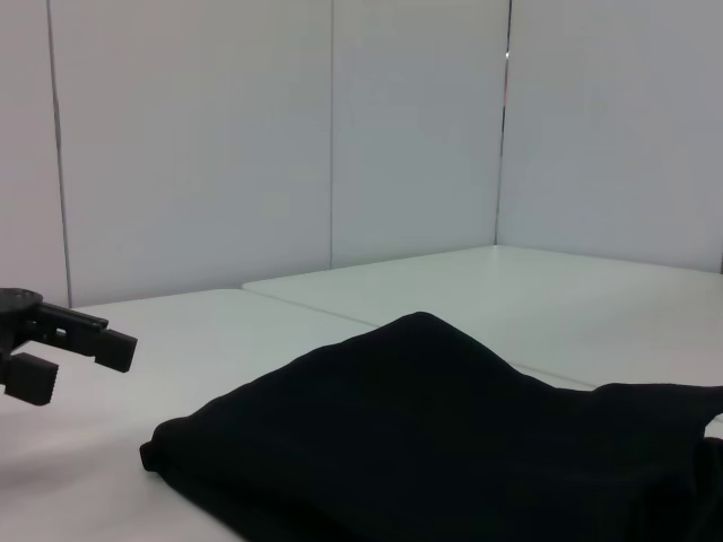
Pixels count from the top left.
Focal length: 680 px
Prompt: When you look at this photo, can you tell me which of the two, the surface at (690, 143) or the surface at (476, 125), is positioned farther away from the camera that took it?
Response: the surface at (476, 125)

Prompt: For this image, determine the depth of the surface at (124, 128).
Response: 797 mm

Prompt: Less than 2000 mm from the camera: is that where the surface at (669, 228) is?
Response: yes

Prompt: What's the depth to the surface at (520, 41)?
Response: 1195 mm

